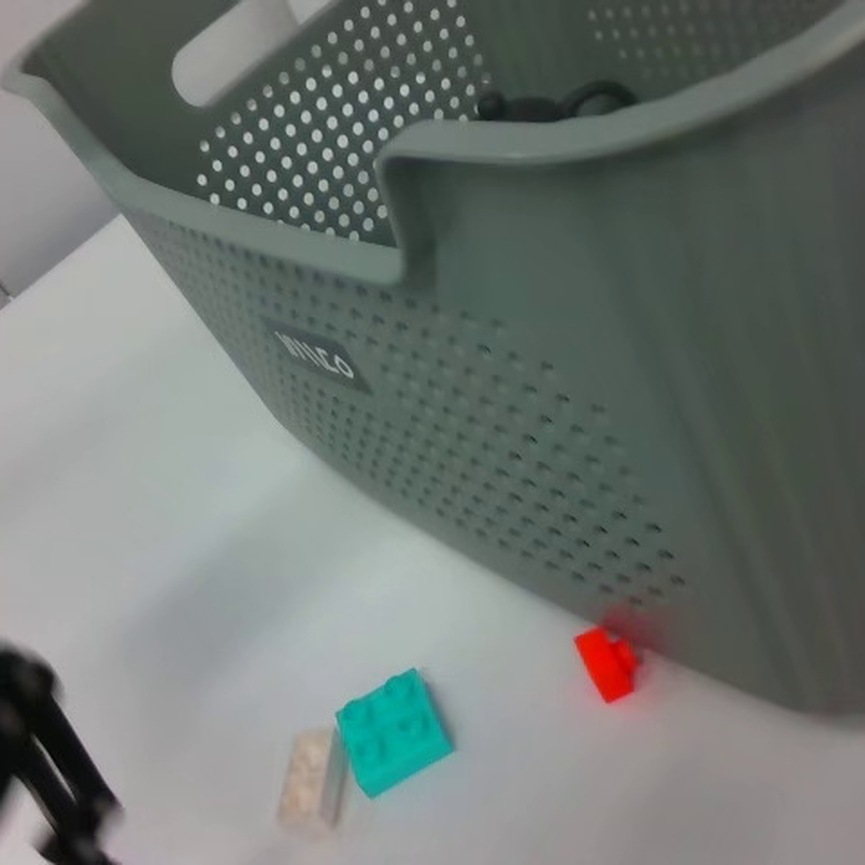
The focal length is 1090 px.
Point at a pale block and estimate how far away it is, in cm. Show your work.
Pixel: (312, 781)
Edges: (305, 831), (326, 728)
Apparent size = √((326 − 305)² + (831 − 728)²) = 105 px
Physical size ≈ 3.4 cm
Distance from the camera = focal length × physical size ÷ apparent size = 1090 × 3.4 ÷ 105 = 35.3 cm
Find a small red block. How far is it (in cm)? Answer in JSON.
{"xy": [610, 662], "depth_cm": 32.7}
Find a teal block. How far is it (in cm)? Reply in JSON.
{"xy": [393, 730], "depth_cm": 35.1}
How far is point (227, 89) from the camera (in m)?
0.485
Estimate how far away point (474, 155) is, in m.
0.183
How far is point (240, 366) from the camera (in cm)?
47.1
